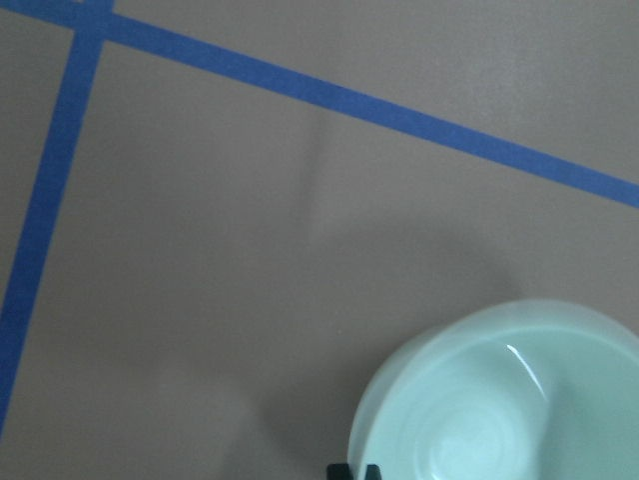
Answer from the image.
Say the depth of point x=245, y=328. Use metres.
0.177 m
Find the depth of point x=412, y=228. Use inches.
7.4 in
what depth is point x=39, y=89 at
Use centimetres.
16.1 cm
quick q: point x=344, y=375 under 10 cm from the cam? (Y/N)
N
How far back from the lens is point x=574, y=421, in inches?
7.8 in
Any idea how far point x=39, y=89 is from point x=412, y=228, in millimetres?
146 mm
